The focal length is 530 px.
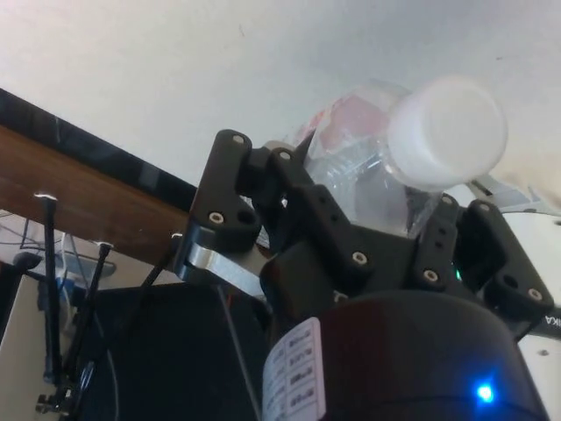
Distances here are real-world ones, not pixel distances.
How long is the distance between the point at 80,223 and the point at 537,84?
940mm

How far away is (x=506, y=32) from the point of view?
1.310ft

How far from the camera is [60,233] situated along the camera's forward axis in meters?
1.313

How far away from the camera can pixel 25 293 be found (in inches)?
50.60

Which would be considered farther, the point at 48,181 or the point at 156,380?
the point at 156,380

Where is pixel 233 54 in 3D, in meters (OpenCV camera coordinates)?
(-0.043, -0.146, 0.473)

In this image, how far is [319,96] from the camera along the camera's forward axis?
51.0cm

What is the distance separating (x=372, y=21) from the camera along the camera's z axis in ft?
1.347

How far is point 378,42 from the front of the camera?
1.411 feet

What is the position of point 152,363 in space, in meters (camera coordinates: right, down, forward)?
(-0.379, 0.417, 1.560)

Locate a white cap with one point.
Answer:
(447,132)

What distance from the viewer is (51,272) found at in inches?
39.81

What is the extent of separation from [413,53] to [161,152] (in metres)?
0.355

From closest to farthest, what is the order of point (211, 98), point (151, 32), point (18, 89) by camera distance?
point (151, 32)
point (211, 98)
point (18, 89)

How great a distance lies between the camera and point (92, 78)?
54.4 centimetres

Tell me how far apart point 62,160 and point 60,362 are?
0.395 meters

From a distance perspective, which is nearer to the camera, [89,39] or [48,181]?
[89,39]

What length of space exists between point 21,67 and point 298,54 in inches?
11.47
